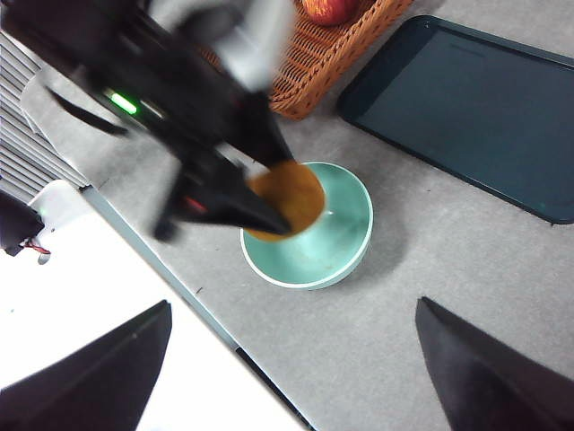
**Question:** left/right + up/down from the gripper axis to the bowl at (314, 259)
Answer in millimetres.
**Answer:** 19 to the right, then 109 down

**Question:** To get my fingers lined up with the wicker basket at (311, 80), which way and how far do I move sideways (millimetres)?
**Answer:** 17 to the right

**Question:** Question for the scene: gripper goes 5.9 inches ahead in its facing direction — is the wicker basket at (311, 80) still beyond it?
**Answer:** yep

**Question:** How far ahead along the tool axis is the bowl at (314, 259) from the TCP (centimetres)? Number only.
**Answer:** 24.1

